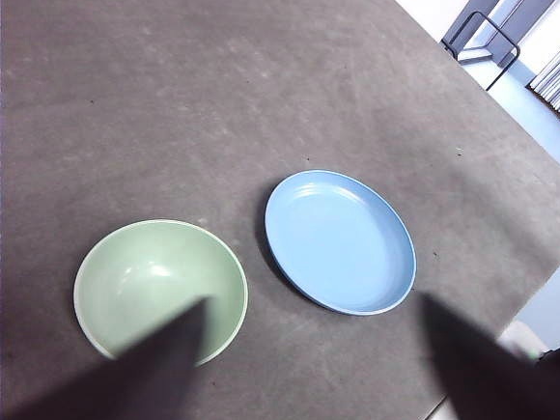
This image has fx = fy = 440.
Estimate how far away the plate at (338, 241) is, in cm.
51.5
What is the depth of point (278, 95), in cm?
67.3
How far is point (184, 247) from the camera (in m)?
0.424
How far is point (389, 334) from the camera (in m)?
0.495
